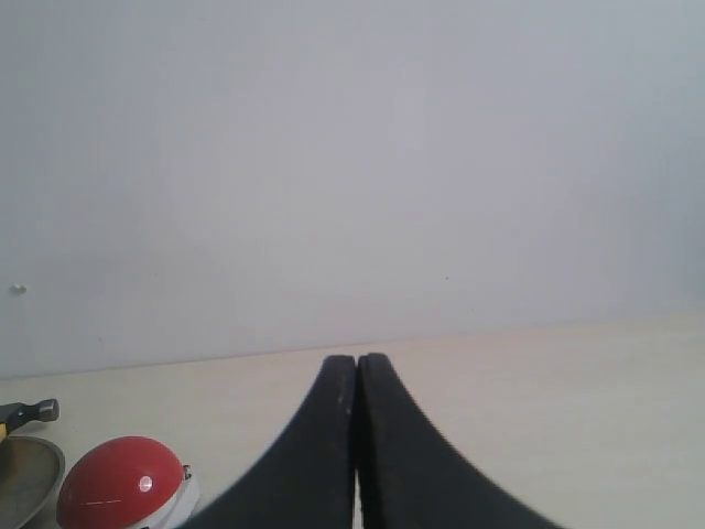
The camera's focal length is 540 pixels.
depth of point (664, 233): 67.7 cm
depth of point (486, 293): 70.1 cm
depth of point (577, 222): 67.2 cm
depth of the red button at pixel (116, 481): 40.3 cm
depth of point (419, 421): 8.8 cm
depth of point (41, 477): 50.1 cm
